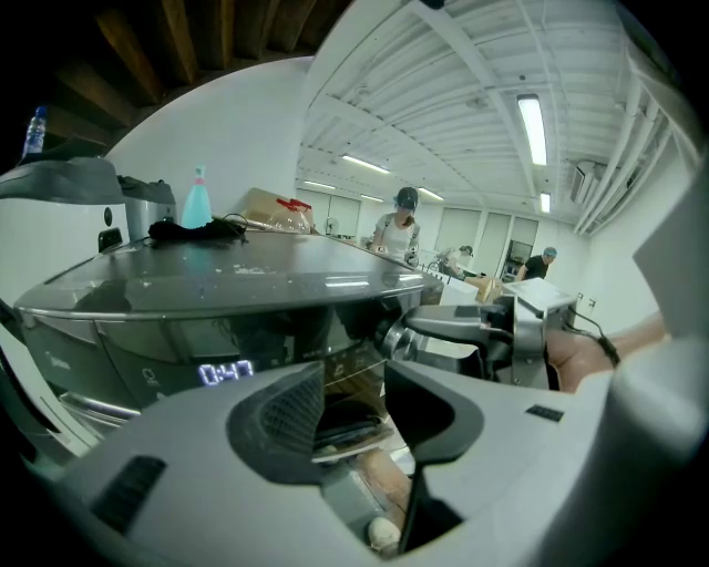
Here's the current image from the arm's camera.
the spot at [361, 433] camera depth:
0.17 m.
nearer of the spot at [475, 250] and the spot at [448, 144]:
The spot at [448, 144].
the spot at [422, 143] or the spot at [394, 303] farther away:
The spot at [422, 143].
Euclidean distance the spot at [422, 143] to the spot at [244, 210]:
3.03 m.
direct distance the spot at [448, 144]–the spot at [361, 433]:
3.52 m.
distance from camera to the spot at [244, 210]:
1.05 m.
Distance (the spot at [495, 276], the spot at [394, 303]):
6.07 m.
